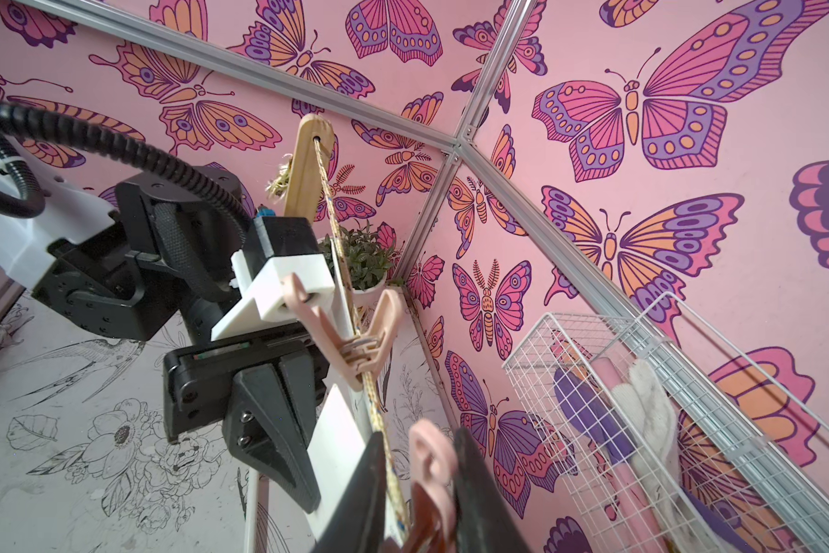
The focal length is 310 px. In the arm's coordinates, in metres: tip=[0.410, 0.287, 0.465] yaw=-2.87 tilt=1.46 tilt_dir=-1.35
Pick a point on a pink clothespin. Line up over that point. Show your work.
Pink clothespin: at (357, 355)
Going straight down, the gripper lands at: (420, 449)
Error right in the image ~ -0.022 m
Error up in the image ~ 0.040 m
Image right, in the arm's axes = (cos(yaw), sin(yaw)) = (cos(-2.87), sin(-2.87)) = (-0.963, -0.268)
Image up, in the arm's axes = (-sin(yaw), cos(yaw)) = (0.268, -0.963)
Move = error right * image right + error up * image up = -0.022 * (-0.963, -0.268) + 0.040 * (0.268, -0.963) = (0.032, -0.033) m
Goal = tip + move = (0.410, 0.287) + (0.032, -0.033) = (0.442, 0.254) m
Distance to move = sqrt(0.032**2 + (-0.033)**2) = 0.046 m
Lined up already (within 0.02 m)? 0.046 >= 0.02, so no
